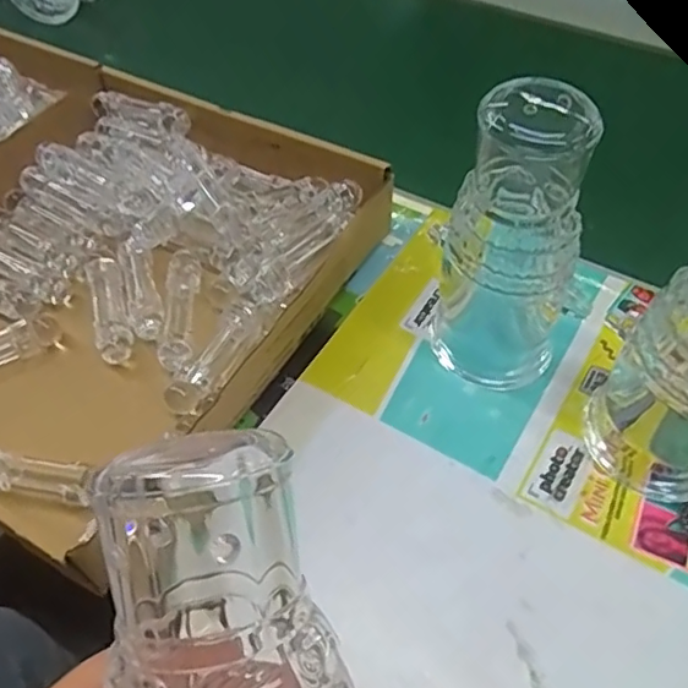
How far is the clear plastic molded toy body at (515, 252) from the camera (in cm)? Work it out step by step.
Endpoints: (549, 78), (479, 384)
True size ≈ 17.3 cm
Apparent size = √((549 − 479)² + (384 − 78)²) = 314 px
Focal length ≈ 680 px
Distance from the camera = focal length × true size ÷ apparent size = 680 × 17.3 ÷ 314 = 37.5 cm
